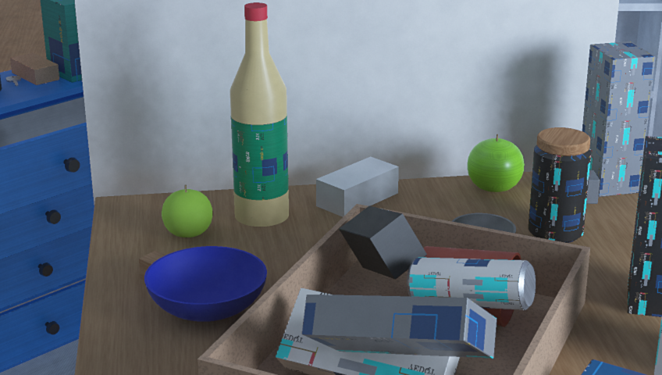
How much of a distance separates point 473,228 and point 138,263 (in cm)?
43.2

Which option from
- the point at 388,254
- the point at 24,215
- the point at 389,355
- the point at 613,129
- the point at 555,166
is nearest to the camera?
the point at 389,355

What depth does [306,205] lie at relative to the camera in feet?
5.376

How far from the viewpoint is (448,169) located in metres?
1.823

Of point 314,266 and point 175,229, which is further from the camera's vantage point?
point 175,229

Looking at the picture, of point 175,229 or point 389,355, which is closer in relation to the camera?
point 389,355

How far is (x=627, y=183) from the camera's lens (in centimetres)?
166.4

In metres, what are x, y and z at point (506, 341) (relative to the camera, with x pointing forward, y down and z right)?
(1.295, 0.175, 0.198)

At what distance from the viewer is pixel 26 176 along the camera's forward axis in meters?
2.017

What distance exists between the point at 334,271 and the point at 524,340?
0.253 m

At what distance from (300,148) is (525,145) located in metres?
0.361

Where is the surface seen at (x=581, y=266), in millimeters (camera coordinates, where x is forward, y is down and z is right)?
(1318, 90, 289)

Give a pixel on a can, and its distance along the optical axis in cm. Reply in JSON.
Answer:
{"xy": [474, 281], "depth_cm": 123.6}

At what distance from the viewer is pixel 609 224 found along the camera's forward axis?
5.178ft

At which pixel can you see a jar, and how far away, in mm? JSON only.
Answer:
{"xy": [560, 184], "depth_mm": 1484}

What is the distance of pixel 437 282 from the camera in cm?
125.4

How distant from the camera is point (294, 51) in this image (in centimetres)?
170.9

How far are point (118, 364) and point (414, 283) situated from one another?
1.109 feet

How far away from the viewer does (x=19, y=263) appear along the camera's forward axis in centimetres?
223.0
